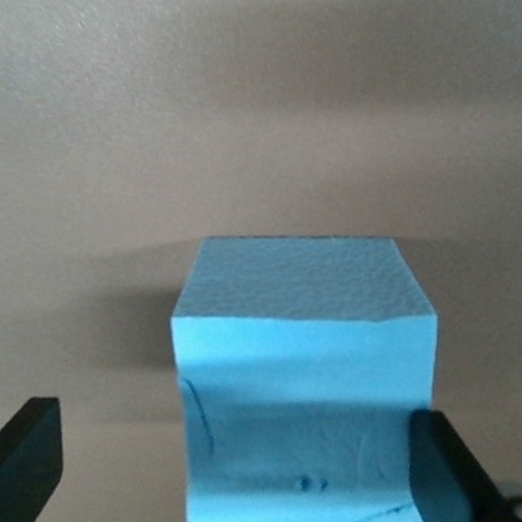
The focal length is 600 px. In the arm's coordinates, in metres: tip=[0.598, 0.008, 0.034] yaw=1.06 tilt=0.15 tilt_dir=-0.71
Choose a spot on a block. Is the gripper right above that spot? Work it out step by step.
Block: at (300, 391)
Spot straight below the gripper: (237, 438)
Offset right in the image ≈ 0.017 m
Offset up in the image ≈ 0.025 m
Image right, in the arm's axes = (cos(yaw), sin(yaw)) = (cos(1.06), sin(1.06)) = (0.489, 0.872)
Image up, in the arm's axes = (-sin(yaw), cos(yaw)) = (-0.872, 0.489)
Move = offset right × image right + offset up × image up = 0.017 × (0.489, 0.872) + 0.025 × (-0.872, 0.489) = (-0.013, 0.027) m
New position = tip + move = (0.598, 0.008) + (-0.013, 0.027) = (0.585, 0.035) m
Length of the move = √((-0.013)² + 0.027²) = 0.030 m
Lined up (within 0.02 m)? 0.030 ≥ 0.02, so no
